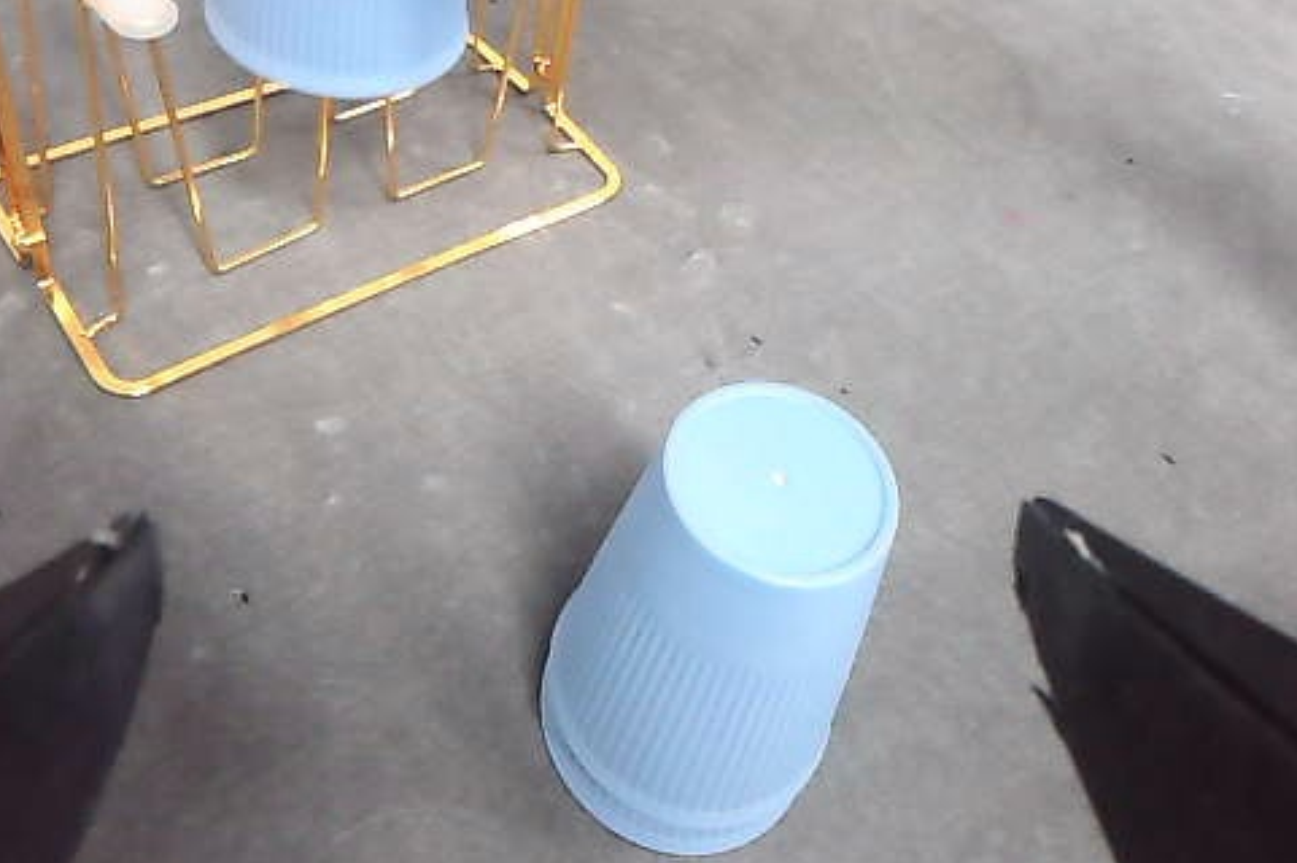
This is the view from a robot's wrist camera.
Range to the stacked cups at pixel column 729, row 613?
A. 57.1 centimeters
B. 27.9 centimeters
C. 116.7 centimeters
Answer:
B. 27.9 centimeters
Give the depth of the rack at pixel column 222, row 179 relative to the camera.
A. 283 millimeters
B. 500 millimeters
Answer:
B. 500 millimeters
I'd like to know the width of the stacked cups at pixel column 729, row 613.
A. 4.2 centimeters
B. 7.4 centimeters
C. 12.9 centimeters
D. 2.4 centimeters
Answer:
B. 7.4 centimeters
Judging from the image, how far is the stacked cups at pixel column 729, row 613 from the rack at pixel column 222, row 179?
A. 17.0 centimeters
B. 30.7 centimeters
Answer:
B. 30.7 centimeters
